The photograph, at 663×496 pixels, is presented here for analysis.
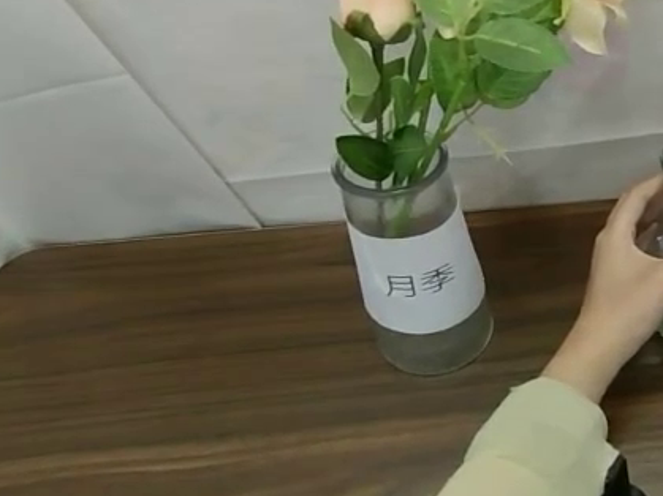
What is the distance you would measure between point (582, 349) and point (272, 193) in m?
0.35

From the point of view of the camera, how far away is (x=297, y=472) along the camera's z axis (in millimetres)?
551

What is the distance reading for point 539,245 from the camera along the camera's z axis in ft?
2.12

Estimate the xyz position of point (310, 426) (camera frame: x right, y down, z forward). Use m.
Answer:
(-0.010, 0.136, 0.576)

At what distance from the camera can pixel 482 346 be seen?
22.89 inches

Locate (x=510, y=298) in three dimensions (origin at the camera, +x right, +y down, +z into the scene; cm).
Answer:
(14.0, 4.9, 61.3)

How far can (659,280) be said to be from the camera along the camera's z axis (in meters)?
0.43

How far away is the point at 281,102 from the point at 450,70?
0.703ft

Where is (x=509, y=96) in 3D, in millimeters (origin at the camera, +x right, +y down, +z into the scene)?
(99, -99, 433)

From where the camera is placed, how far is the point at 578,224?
65.5 cm

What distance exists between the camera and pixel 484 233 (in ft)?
2.18

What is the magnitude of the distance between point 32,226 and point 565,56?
1.745 feet

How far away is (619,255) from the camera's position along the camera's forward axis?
45.5 centimetres

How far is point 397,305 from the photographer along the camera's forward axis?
0.51 metres

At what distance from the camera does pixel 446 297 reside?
0.51 m
